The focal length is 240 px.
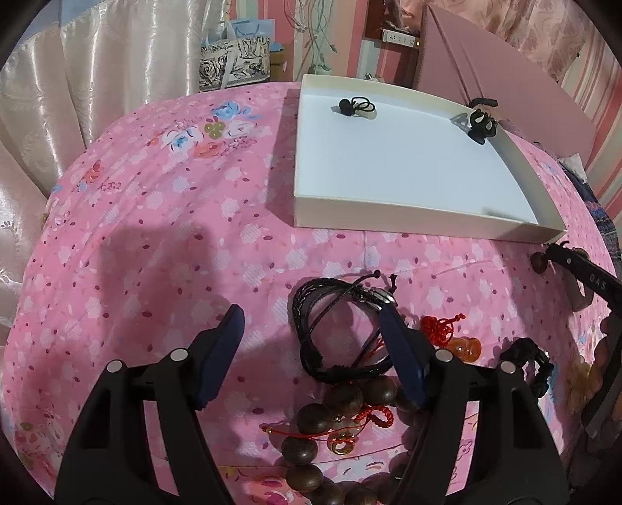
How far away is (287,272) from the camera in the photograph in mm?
156

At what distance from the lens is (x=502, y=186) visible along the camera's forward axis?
23.0 cm

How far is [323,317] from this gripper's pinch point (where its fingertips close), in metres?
0.02

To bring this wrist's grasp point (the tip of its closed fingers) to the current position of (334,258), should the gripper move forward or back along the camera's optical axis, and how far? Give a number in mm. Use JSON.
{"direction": "forward", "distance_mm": 33}

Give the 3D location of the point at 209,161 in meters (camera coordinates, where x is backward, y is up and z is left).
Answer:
(-0.202, 0.081, 0.096)

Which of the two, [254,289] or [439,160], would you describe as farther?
[439,160]

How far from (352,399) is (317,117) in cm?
27.9

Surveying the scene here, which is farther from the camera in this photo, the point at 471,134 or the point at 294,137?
the point at 471,134

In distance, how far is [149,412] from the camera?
9.6cm

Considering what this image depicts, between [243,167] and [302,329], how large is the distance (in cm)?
14.7

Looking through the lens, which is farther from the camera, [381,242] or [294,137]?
[294,137]

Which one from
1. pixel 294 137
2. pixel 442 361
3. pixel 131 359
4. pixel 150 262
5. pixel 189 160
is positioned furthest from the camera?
pixel 294 137

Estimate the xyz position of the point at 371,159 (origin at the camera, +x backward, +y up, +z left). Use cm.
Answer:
(-22.2, 8.8, -6.1)

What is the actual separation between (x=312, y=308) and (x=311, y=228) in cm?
6.1

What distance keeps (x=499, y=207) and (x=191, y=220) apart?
1.012 ft

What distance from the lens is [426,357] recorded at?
68 millimetres

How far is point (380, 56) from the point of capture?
78.9 centimetres

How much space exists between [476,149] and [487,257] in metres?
0.20

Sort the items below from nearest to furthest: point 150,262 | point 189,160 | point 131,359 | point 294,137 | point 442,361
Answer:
point 442,361
point 131,359
point 150,262
point 189,160
point 294,137

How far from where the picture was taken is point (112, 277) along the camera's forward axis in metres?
0.13

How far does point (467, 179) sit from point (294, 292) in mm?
229

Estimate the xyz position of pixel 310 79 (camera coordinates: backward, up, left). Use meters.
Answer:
(-0.268, 0.229, 0.000)

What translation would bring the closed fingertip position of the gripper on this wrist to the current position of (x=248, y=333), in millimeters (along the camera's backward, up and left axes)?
(-2, -16, 36)

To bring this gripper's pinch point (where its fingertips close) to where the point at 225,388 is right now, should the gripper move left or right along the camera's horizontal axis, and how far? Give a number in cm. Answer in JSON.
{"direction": "left", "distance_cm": 4.8}

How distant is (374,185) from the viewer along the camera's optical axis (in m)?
0.20

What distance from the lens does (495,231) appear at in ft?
0.56

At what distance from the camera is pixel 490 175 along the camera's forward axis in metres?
0.24
